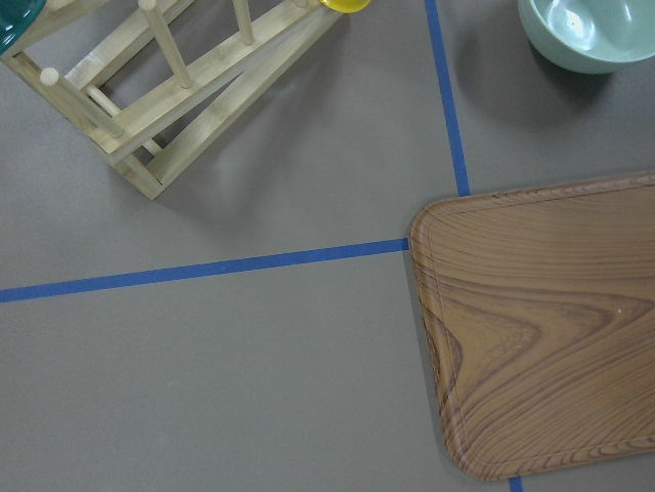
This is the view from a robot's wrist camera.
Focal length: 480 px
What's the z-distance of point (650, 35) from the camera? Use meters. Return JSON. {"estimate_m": 0.388}
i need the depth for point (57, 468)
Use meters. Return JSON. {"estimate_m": 0.351}
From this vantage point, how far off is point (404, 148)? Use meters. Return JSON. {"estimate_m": 0.400}
